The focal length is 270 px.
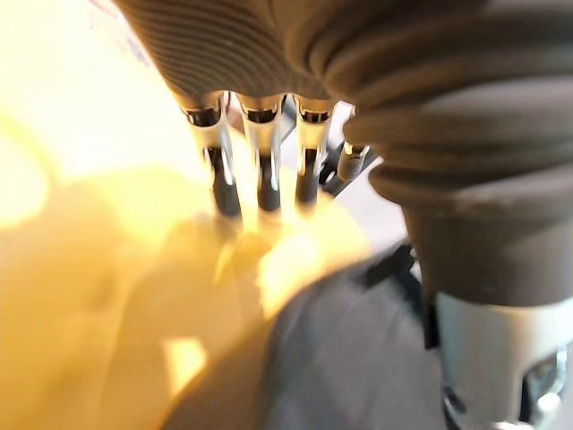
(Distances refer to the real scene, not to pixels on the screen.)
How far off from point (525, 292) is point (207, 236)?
0.418ft

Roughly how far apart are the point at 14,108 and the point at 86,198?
0.053 m

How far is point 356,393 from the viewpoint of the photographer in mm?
136

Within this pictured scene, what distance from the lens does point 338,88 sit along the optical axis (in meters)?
0.065

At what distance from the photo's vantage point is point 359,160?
133 mm

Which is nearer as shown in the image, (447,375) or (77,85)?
(447,375)

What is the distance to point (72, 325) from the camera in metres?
0.088

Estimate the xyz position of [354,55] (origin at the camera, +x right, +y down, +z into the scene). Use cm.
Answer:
(1.3, -3.5, 5.5)

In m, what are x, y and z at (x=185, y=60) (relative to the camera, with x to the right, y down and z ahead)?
(-0.029, -0.044, 0.072)

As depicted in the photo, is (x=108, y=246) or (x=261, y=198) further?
(x=261, y=198)

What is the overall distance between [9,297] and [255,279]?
3.58 inches

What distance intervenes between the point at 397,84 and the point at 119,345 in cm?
11.3

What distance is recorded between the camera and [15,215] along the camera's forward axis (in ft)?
0.312

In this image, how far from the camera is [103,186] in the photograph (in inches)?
4.81

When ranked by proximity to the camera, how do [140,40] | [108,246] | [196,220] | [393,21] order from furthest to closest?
[196,220] > [108,246] > [140,40] > [393,21]

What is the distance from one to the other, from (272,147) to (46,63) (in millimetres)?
136

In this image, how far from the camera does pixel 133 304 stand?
103mm

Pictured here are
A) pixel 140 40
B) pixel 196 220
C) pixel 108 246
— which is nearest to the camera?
pixel 140 40

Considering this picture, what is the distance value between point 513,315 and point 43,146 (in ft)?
0.563

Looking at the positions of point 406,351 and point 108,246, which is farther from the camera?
point 406,351

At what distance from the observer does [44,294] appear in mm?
88

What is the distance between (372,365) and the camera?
0.152 meters

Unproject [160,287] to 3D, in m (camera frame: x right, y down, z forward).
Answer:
(-0.055, 0.026, 0.111)
